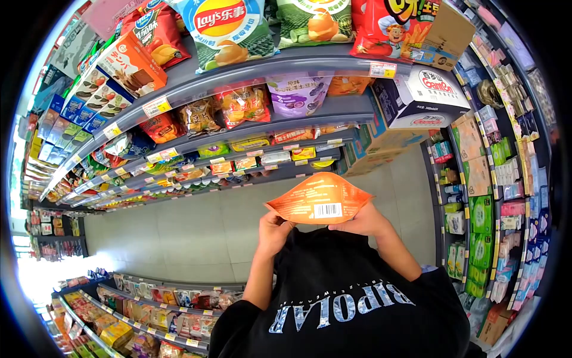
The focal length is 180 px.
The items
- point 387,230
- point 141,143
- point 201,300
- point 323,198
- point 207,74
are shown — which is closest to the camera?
point 323,198

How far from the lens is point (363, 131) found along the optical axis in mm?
739

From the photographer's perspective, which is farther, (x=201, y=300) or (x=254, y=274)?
(x=201, y=300)

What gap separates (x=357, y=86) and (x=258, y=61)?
1.201 feet

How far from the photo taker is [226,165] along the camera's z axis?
1.010 metres

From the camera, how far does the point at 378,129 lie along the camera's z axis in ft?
1.996

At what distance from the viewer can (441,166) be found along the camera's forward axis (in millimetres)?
1286

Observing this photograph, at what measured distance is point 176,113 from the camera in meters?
0.481

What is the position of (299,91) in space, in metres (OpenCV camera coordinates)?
(0.038, -0.238, 0.423)

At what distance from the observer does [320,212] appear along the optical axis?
0.848ft

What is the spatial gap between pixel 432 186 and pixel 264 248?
178.2 centimetres

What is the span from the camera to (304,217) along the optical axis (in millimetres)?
265

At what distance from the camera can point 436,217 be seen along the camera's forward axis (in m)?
1.331

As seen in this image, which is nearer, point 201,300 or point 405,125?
point 405,125

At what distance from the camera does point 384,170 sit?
132.0 cm

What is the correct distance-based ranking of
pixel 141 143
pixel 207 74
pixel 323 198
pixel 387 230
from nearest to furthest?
pixel 323 198
pixel 207 74
pixel 387 230
pixel 141 143

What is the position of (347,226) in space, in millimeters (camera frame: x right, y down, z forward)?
(127, 85, 349)

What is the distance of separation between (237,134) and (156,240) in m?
1.566

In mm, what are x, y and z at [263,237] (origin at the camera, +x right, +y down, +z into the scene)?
(-50, 121, 406)

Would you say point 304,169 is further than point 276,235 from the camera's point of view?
Yes

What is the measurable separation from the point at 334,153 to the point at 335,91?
1.826 ft

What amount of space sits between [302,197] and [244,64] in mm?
270

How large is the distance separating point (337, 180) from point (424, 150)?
1.747 m
